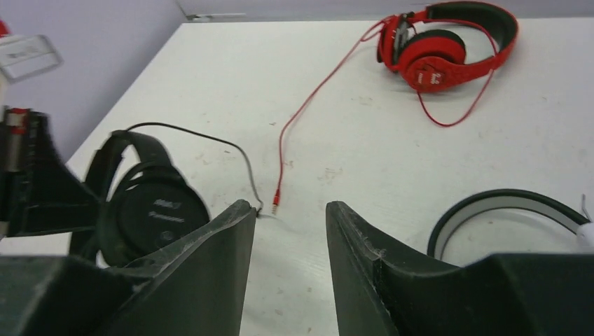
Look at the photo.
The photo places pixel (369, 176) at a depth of 0.42 m.
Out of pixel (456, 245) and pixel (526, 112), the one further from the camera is pixel (526, 112).
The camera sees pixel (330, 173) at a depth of 0.44 m.
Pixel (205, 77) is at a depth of 0.67 m.
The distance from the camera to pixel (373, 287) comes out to 0.07 m.
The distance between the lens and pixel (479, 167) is 0.38 m.
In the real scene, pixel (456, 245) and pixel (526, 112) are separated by 0.21 m, point to point.
